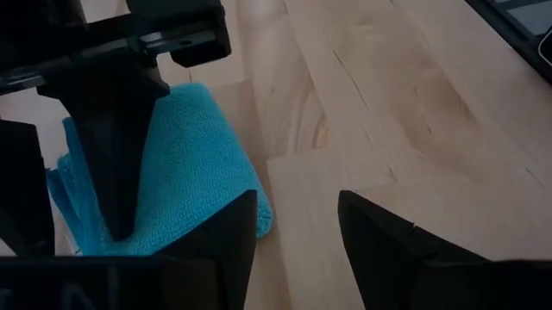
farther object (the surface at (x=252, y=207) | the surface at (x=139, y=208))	the surface at (x=139, y=208)
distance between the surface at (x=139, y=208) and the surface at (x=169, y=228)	20 mm
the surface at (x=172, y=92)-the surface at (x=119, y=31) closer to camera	the surface at (x=119, y=31)
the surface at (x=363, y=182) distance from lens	172 mm
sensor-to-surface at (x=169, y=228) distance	141 mm
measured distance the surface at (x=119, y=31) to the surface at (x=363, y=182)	150 mm
